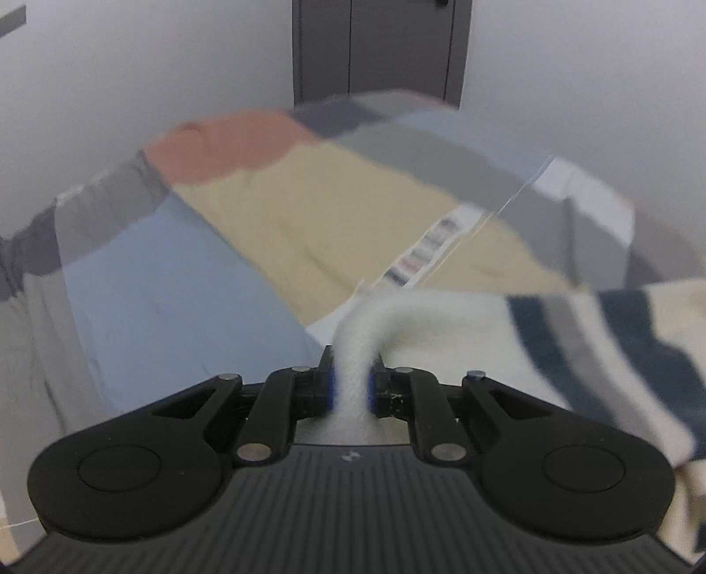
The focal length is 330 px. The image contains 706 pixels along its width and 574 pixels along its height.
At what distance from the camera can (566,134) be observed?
0.770 metres

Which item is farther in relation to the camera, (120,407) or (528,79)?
(528,79)

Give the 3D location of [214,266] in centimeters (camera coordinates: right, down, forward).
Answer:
(-11.9, -1.2, 27.3)

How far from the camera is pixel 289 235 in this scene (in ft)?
1.011

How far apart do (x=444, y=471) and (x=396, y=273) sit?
238 millimetres

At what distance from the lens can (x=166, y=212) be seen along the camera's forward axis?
1.083 feet

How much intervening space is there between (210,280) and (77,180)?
127.0cm

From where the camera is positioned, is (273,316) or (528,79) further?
(528,79)

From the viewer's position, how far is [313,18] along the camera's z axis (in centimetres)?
115.1

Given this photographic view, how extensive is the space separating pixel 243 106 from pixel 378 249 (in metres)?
1.418

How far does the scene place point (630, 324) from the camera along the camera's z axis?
218 millimetres

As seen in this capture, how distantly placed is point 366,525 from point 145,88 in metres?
1.482

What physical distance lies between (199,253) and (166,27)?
128.6cm

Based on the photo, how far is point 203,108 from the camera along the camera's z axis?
3.971 ft

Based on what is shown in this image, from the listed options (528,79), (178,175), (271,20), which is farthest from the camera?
(271,20)

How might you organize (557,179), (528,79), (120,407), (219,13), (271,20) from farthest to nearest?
(271,20)
(219,13)
(528,79)
(557,179)
(120,407)

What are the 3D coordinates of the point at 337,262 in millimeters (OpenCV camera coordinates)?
(-11, -15, 290)

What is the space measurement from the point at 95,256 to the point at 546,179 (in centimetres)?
63.7

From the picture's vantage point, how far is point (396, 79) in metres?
1.094

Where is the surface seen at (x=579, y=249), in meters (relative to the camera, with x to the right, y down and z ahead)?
(0.281, -0.037, 0.330)

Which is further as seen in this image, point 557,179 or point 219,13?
point 219,13

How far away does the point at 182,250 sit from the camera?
0.288 metres

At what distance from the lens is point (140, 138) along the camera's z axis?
3.542 feet
